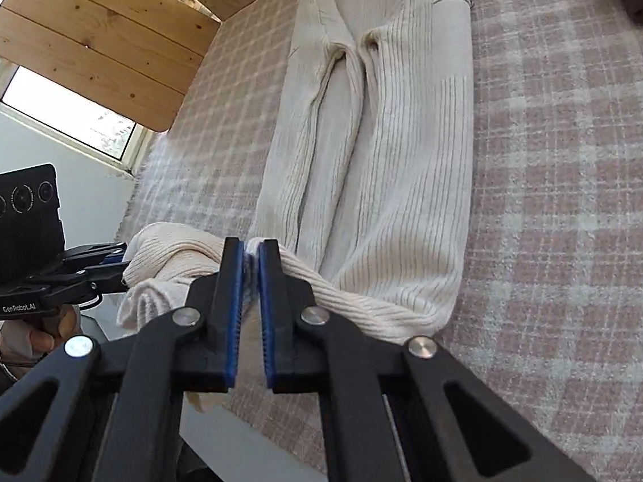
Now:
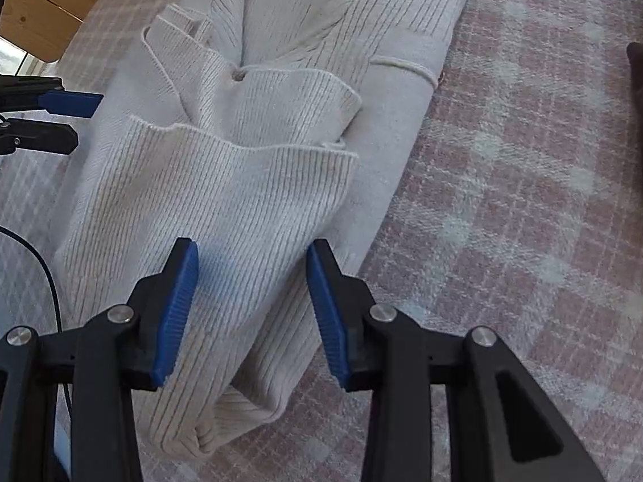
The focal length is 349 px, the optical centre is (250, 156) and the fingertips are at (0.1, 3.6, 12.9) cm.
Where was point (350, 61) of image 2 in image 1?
[422, 7]
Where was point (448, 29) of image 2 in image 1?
out of view
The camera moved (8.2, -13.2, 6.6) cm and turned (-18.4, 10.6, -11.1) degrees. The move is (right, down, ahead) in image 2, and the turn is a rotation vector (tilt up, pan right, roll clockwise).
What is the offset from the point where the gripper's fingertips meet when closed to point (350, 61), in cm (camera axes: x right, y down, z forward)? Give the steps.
Same point in image 1: (422, 7)
Lens distortion: too large to triangulate
Depth ≈ 16.4 cm
Right of the camera ≈ 4.9 cm
Down from the camera ≈ -4.7 cm
From the fingertips = (right, down, depth) − fingertips = (4.9, -4.7, 16.4) − (0.1, 3.6, 12.9) = (4.8, -8.3, 3.5) cm
Would the fingertips close on that exact spot? no
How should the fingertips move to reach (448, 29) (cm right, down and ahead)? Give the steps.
Same point in image 1: out of view, so can't triangulate
Depth ≈ 15.1 cm
Right of the camera ≈ 10.3 cm
Down from the camera ≈ -6.6 cm
From the fingertips = (right, down, depth) − fingertips = (10.3, -6.6, 15.1) − (0.1, 3.6, 12.9) = (10.2, -10.2, 2.2) cm
Would the fingertips close on that exact spot? no
